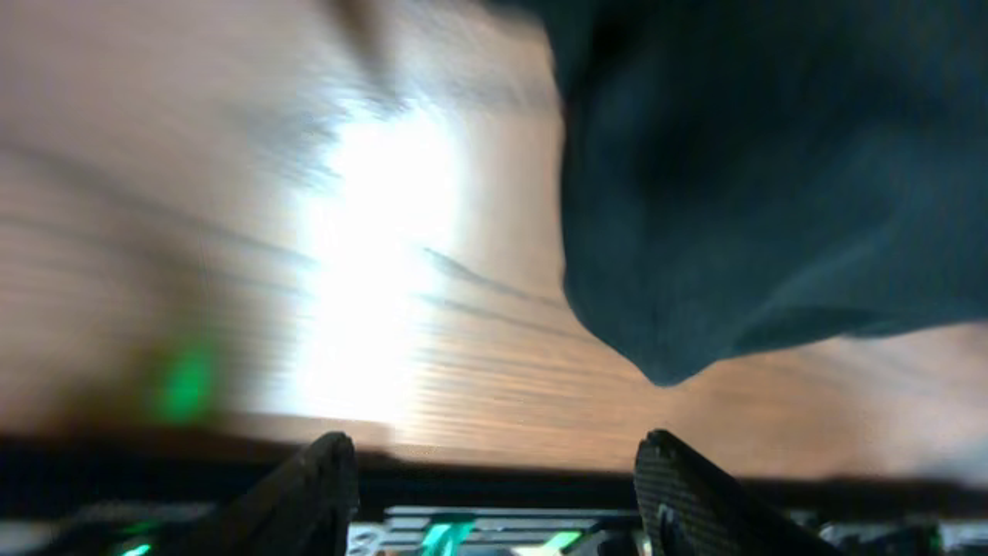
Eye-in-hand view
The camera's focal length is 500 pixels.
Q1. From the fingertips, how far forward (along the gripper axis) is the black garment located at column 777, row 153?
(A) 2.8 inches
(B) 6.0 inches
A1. (A) 2.8 inches

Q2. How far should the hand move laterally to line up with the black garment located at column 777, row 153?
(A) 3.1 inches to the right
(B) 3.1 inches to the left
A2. (A) 3.1 inches to the right

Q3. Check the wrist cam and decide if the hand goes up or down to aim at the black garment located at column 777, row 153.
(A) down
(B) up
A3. (B) up

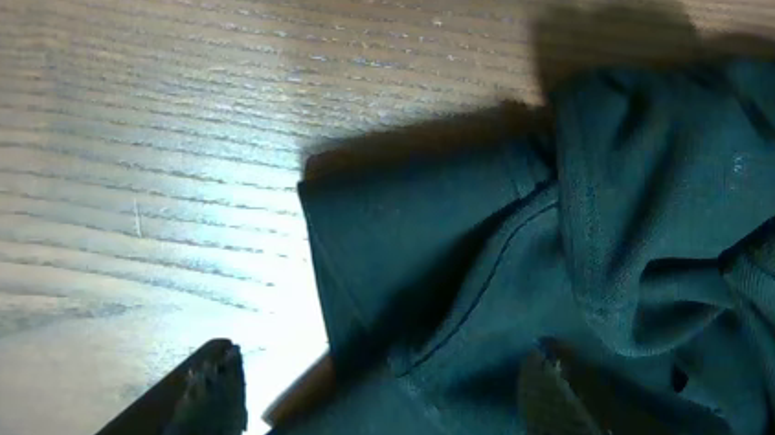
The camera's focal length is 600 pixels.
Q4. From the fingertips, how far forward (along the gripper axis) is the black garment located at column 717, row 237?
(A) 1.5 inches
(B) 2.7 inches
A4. (B) 2.7 inches

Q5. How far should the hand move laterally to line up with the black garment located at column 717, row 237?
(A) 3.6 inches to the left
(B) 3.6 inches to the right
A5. (B) 3.6 inches to the right

